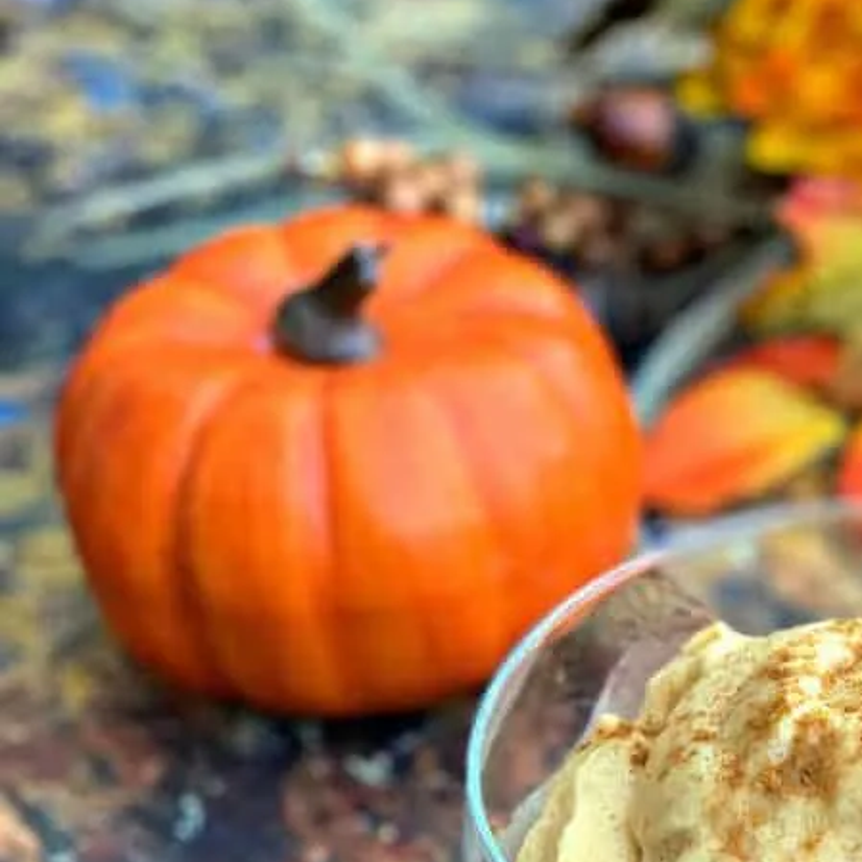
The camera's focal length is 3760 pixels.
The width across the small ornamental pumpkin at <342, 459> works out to 3.4 inches.
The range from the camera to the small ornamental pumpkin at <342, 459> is 22.2 inches.
